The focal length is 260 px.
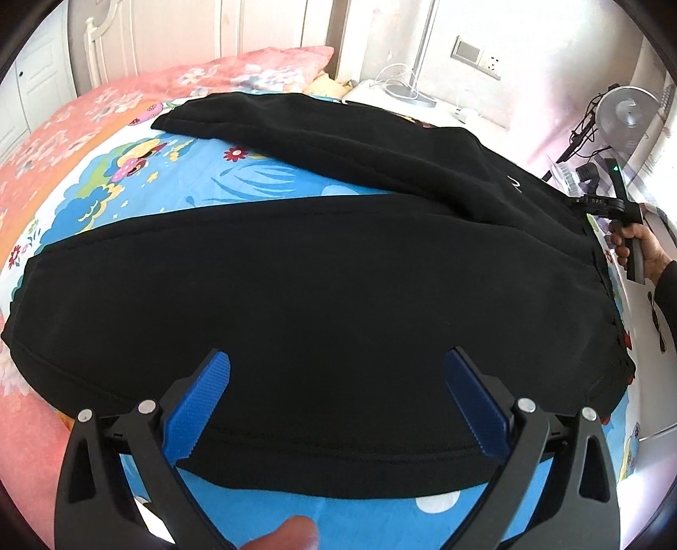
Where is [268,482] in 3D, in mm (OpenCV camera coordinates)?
(-43, 125, 121)

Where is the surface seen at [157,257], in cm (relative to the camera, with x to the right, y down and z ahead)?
(-16.0, -1.9, 19.2)

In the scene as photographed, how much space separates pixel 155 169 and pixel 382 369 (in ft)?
1.216

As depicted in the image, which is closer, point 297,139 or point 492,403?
point 492,403

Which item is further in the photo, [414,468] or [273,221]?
[273,221]

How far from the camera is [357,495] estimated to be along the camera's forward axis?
0.123 metres

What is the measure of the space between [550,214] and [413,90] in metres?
0.529

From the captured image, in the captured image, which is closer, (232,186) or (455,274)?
(455,274)

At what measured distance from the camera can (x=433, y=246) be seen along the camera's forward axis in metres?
0.224

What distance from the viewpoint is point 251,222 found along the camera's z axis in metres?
0.220

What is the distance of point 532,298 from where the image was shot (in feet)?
0.682

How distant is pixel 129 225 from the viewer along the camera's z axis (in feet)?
0.675

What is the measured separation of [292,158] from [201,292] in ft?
0.602

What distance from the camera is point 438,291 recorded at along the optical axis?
0.667 ft

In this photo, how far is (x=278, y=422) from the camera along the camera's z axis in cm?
14.3

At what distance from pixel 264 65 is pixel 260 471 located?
74.3cm

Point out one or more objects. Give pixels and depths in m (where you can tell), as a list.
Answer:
- blue cartoon bedsheet [262, 178]: 0.261 m
- white headboard [127, 42]

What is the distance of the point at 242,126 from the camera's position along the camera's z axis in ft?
0.948
